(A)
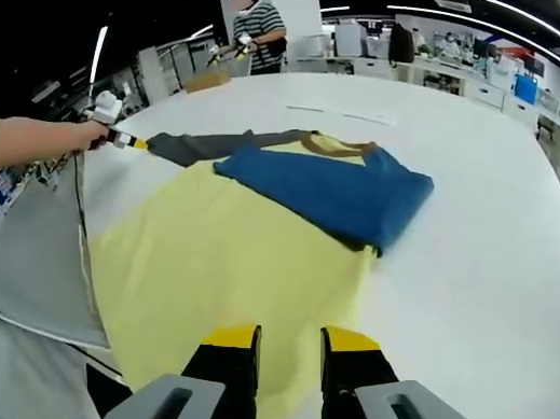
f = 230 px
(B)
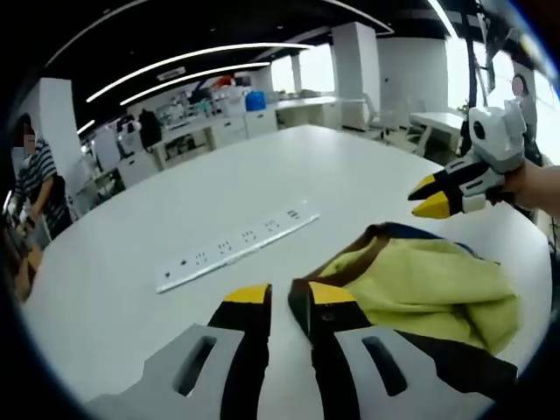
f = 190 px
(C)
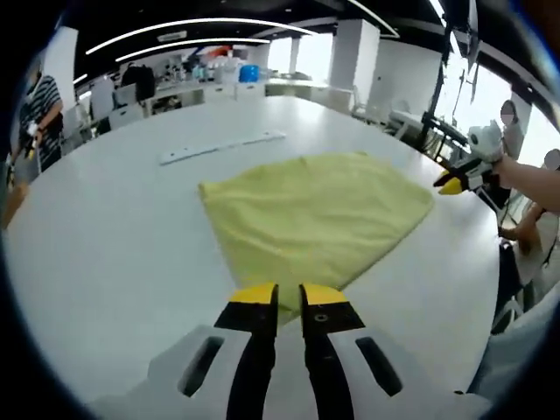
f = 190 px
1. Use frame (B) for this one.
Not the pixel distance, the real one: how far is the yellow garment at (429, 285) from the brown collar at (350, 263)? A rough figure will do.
roughly 10 centimetres
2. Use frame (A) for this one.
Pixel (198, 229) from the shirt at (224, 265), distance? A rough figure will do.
Estimated: 7 centimetres.
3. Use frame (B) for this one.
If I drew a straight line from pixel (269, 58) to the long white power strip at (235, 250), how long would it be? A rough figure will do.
Somewhere around 662 centimetres.
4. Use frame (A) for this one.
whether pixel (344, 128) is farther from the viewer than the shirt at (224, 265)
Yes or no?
yes
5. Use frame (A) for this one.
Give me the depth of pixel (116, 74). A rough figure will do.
Looks like 363 centimetres.
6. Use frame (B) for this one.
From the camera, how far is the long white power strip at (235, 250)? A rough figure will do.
Approximately 26 centimetres.
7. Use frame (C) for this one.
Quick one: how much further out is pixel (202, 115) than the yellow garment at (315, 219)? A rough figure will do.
by 36 centimetres
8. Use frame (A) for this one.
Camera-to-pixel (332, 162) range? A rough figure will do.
Around 31 centimetres.
